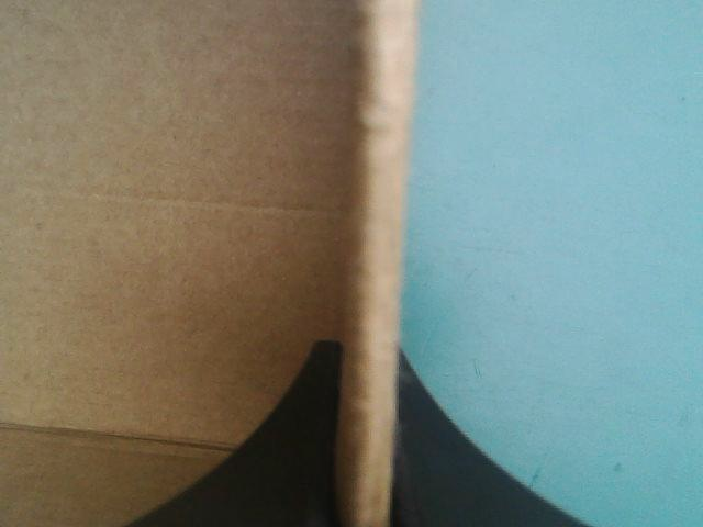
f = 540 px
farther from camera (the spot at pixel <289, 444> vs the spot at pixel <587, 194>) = the spot at pixel <587, 194>
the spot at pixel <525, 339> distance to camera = 9.9 inches
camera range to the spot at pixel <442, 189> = 10.0 inches
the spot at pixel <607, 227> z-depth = 9.9 inches
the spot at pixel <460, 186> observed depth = 10.0 inches
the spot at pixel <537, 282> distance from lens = 9.9 inches
